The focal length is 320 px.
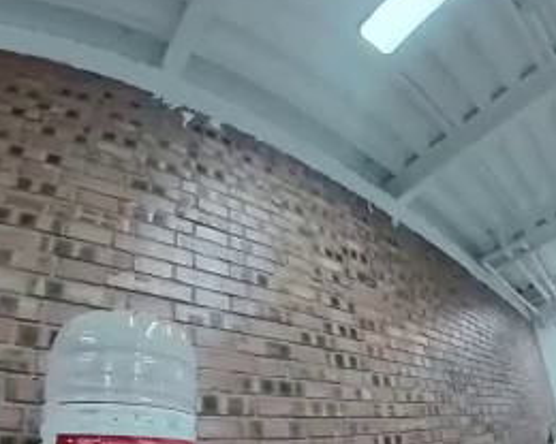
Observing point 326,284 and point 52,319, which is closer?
point 52,319

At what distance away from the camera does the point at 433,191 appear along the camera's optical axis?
99.27 inches

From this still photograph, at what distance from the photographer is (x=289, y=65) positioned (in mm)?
1787

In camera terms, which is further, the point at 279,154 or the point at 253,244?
the point at 279,154

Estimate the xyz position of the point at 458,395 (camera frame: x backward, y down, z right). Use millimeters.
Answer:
(-1425, 850, 990)

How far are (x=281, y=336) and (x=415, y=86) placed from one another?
1716 mm

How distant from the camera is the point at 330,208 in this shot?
1.60 m

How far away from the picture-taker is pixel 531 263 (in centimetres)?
290.7

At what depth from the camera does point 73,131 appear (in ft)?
3.20

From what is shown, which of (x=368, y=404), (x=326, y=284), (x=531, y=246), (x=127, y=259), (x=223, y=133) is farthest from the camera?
(x=531, y=246)

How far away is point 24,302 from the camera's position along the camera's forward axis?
58.2cm

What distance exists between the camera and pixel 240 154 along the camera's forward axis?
55.81 inches

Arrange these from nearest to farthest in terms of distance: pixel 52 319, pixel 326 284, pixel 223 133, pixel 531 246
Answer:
pixel 52 319
pixel 326 284
pixel 223 133
pixel 531 246

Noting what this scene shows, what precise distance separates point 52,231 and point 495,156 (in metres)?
2.72

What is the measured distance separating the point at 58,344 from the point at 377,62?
6.464ft

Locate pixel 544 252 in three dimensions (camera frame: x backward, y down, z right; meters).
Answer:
(-3.022, 0.124, 2.837)

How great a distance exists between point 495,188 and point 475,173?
0.30 metres

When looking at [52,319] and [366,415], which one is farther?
[366,415]

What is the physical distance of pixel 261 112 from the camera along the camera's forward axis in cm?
197.3

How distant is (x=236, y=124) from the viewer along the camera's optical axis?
154.8 centimetres

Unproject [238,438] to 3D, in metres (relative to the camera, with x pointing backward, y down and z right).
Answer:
(-0.659, 0.522, -0.095)

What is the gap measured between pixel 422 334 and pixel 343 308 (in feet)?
1.96

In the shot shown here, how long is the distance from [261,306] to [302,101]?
1.38 meters
